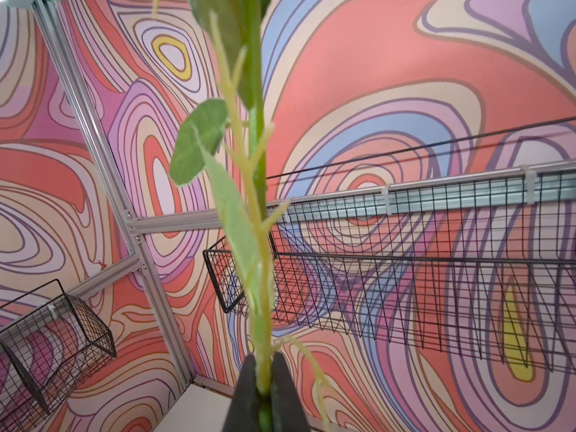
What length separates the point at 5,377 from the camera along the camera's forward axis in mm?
446

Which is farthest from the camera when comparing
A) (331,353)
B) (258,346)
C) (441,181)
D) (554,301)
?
(331,353)

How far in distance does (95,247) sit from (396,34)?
711 millimetres

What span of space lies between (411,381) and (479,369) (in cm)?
10.5

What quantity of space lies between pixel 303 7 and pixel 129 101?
413mm

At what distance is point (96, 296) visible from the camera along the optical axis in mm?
601

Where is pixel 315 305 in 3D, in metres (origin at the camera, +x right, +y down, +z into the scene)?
(0.050, 0.162, 0.526)

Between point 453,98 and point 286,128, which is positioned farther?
point 286,128

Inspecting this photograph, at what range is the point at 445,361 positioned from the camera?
44.9cm

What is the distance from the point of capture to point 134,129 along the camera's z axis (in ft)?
1.892

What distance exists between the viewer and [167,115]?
0.528 metres

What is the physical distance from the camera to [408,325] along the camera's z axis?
0.458 metres

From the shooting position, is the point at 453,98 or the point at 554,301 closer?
the point at 453,98

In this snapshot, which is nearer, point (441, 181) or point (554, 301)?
point (441, 181)

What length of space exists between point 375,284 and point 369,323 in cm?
7.4

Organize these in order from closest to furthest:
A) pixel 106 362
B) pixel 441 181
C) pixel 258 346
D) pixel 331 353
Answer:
pixel 258 346 → pixel 441 181 → pixel 331 353 → pixel 106 362

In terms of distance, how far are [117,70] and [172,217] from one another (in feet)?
1.041

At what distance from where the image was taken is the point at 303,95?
412 millimetres

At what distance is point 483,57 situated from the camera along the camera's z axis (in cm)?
31.9

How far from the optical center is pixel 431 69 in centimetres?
34.0

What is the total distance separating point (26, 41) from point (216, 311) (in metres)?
0.705

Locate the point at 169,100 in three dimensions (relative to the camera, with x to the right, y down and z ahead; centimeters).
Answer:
(-23.9, -21.6, 51.6)

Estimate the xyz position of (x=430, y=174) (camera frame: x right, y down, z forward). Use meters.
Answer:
(0.185, -0.051, 0.377)
